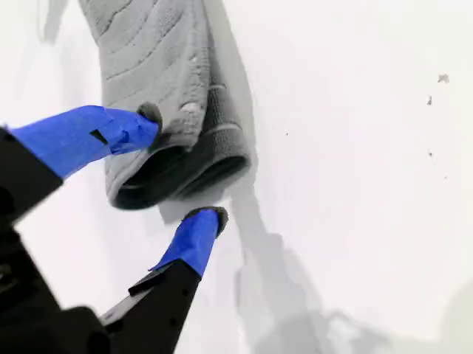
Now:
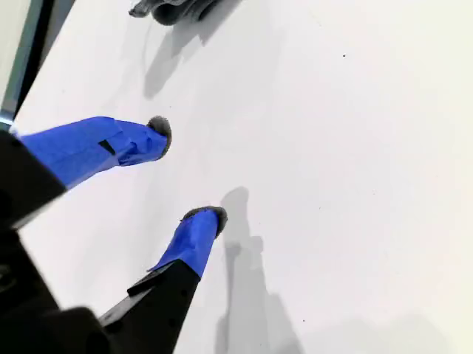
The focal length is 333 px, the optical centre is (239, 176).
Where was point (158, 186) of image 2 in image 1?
[150, 253]
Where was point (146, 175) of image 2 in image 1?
[134, 244]
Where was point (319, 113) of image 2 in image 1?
[289, 178]
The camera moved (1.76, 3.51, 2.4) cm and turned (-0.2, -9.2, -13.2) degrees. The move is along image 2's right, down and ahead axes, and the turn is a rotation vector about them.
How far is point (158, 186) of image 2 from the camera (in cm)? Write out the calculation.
In image 1: (150, 253)
Lens distortion: small
Without the rotation = (150, 253) rotated by (0.2, 9.2, 13.2) degrees = (191, 234)
Parallax in y = 234 − 186 = 48 px
Pixels from centre = 234 − 176 = 58 px
Depth = (focal length × move down − pixels from centre × move ahead) / parallax = (333 × 3.51 − 58 × 2.4) / 48 = (1168.83 − 139.2) / 48 = 1029.63 / 48 = 21.5 cm
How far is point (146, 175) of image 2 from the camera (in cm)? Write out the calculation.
In image 1: (134, 244)
Lens distortion: small
Without the rotation = (134, 244) rotated by (0.2, 9.2, 13.2) degrees = (178, 221)
Parallax in y = 221 − 175 = 46 px
Pixels from centre = 221 − 176 = 45 px
Depth = (focal length × move down − pixels from centre × move ahead) / parallax = (333 × 3.51 − 45 × 2.4) / 46 = (1168.83 − 108) / 46 = 1060.83 / 46 = 23.1 cm
